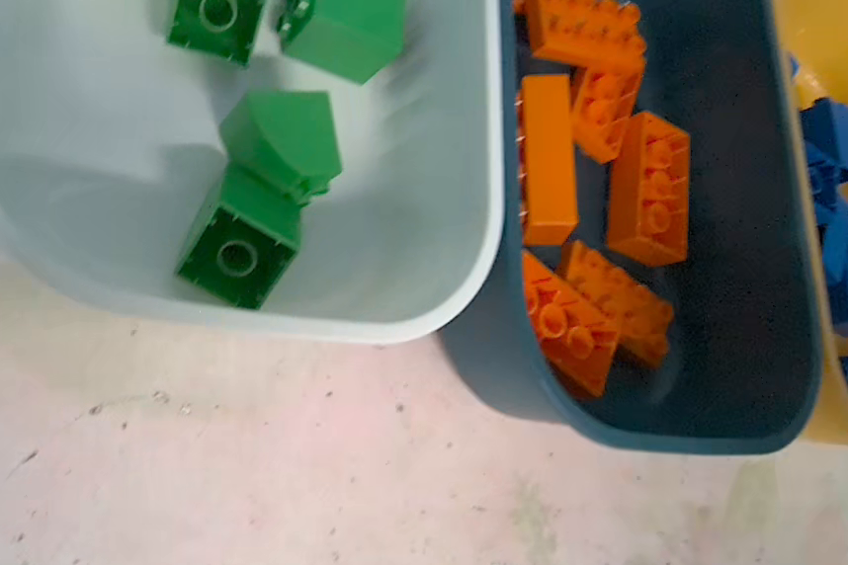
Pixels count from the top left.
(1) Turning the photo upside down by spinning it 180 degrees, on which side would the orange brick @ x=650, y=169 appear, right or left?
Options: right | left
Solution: left
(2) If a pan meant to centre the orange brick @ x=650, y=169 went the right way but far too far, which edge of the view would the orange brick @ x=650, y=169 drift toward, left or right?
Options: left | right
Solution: left
